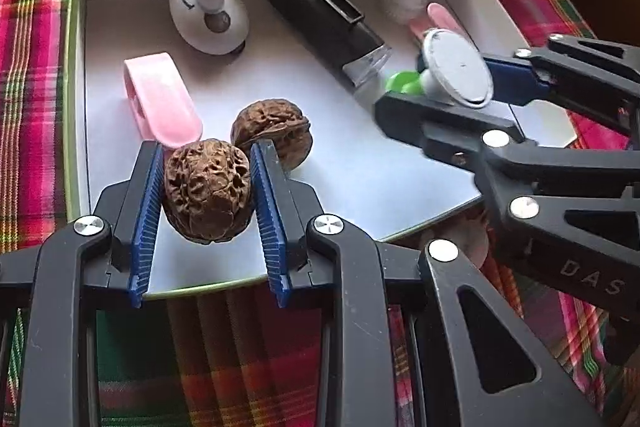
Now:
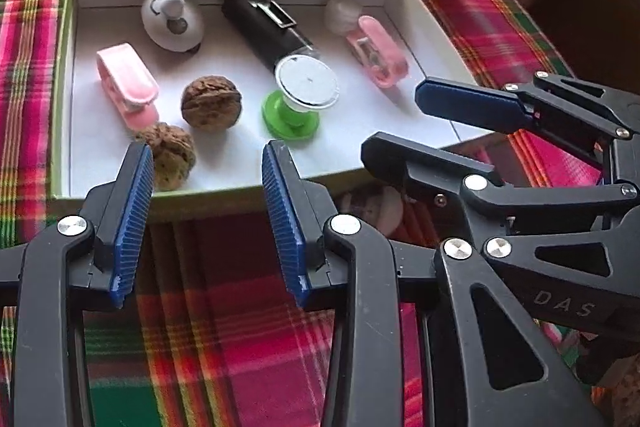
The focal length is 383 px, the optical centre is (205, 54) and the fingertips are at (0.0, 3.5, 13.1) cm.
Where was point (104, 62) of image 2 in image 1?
[131, 76]
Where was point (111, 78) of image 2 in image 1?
[139, 99]
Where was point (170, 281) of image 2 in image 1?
[223, 356]
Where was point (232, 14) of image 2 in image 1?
[283, 3]
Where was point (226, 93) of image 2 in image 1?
[294, 125]
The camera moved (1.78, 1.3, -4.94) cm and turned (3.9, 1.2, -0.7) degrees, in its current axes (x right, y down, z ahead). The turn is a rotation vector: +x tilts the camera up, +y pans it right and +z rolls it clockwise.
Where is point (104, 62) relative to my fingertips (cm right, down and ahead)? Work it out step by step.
Match in image 1: (131, 76)
Lens distortion: small
Without the rotation = (131, 76) rotated by (-3.9, -1.2, 0.7) degrees = (122, 101)
Parallax in y = 101 − 62 = 39 px
Pixels from centre = 101 − 54 = 47 px
Depth = (focal length × move down − pixels from centre × move ahead) / parallax = (383 × 1.3 − 47 × (-4.94)) / 39 = (497.9 − (-232.18)) / 39 = 730.08 / 39 = 18.7 cm
Right of the camera ≈ -5.1 cm
Down from the camera ≈ 0.4 cm
Offset = (right, down, depth) − fingertips = (-5.1, 0.4, 18.7) − (0.0, 3.5, 13.1) = (-5.1, -3.1, 5.6) cm
Is that point where the fingertips would close? no
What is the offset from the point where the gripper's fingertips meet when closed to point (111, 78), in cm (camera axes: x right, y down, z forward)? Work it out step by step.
Match in image 1: (139, 99)
Lens distortion: small
Without the rotation = (139, 99) rotated by (-3.9, -1.2, 0.7) degrees = (129, 125)
Parallax in y = 125 − 78 = 47 px
Pixels from centre = 125 − 54 = 71 px
Depth = (focal length × move down − pixels from centre × move ahead) / parallax = (383 × 1.3 − 71 × (-4.94)) / 47 = (497.9 − (-350.74)) / 47 = 848.64 / 47 = 18.1 cm
Right of the camera = (x − centre x) × depth / focal length = (111 − 205) × 18.1 / 383 = -4.4 cm
Down from the camera = (y − centre y) × depth / focal length = (78 − 54) × 18.1 / 383 = 1.1 cm
Offset = (right, down, depth) − fingertips = (-4.4, 1.1, 18.1) − (0.0, 3.5, 13.1) = (-4.4, -2.4, 5.0) cm
Is that point where the fingertips would close? no
